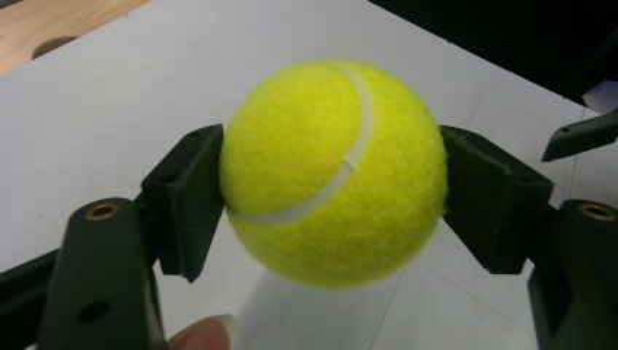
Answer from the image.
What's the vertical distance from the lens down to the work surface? 18.1 cm
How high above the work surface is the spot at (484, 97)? 0.0 cm
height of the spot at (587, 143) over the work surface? 6.2 cm
